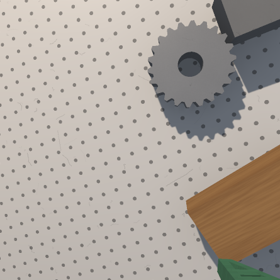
### Does the hand's line of travel pass the block at column 250, row 205 at a distance of 5cm or less?
A. Yes B. No
B.

### How far do I shift left or right to line up with the gear at column 198, row 50?
A. left: 7.2cm B. right: 7.2cm
B.

### How far does the hand need to go straight ahead to be even with the gear at column 198, row 50?
A. 12.0cm B. 19.3cm
A.

### Robot self-check: advance 5.2cm in gripper direction; still short of the block at column 250, row 205?
A. Yes B. No
A.

### Seen from my wrist camera, is the gear at column 198, row 50 above or below my line, and how far?
A. down: 8.3cm B. up: 8.3cm
B.

